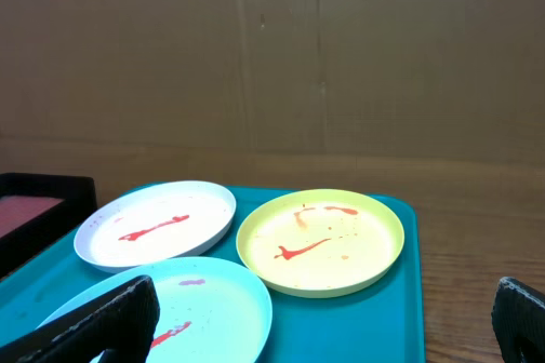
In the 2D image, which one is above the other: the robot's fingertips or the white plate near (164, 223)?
the white plate near (164, 223)

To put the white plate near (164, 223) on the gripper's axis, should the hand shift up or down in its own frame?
down

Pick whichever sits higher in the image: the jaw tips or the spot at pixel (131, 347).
the jaw tips

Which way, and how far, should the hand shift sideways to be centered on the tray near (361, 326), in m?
0.032m to the right

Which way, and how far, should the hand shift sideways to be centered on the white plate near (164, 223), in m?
0.208m to the left

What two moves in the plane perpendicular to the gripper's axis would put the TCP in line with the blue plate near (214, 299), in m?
0.103m to the left, 0.178m down

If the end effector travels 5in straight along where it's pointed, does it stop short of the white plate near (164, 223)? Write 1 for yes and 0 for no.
1

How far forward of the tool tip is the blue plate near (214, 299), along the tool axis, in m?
about 0.174m

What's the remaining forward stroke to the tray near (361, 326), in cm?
about 14.4cm

